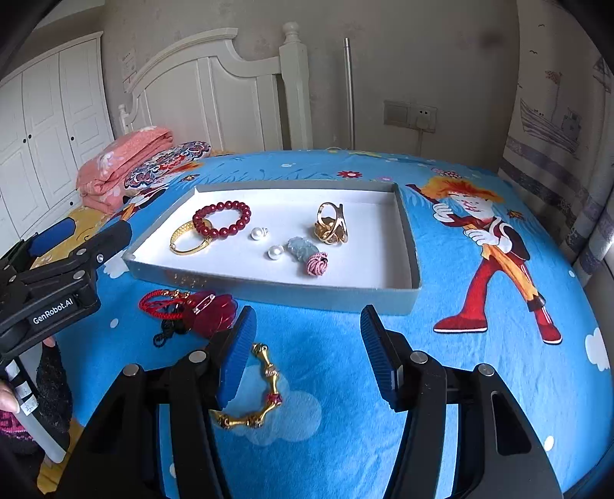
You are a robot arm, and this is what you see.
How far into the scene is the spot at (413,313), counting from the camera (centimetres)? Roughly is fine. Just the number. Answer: 17
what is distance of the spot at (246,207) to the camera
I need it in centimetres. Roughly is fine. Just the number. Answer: 30
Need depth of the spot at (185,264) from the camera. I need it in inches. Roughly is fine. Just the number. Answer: 9
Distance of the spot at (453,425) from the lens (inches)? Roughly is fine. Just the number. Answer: 4
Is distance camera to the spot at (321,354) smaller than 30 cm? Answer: Yes.
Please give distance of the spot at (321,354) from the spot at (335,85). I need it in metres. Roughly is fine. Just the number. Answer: 0.83
